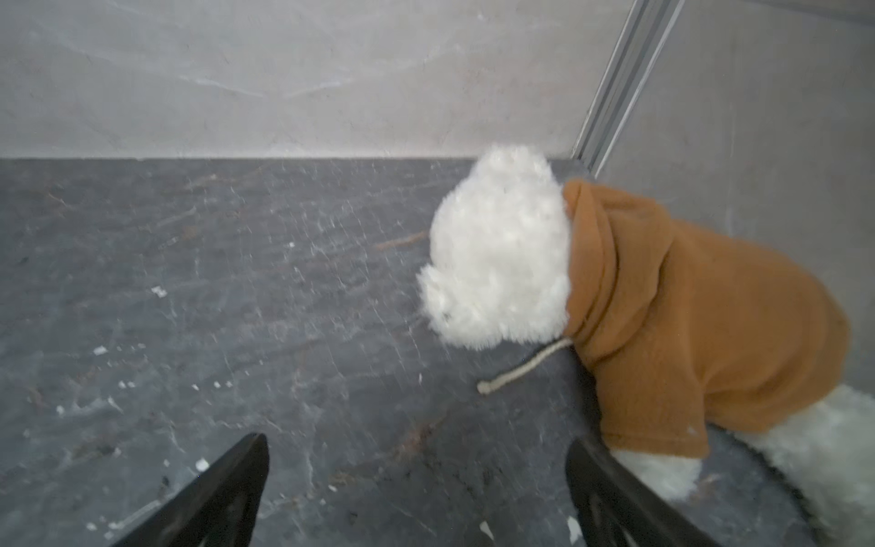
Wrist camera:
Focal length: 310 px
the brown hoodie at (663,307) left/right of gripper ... right
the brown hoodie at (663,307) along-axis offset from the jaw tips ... 3.0 in
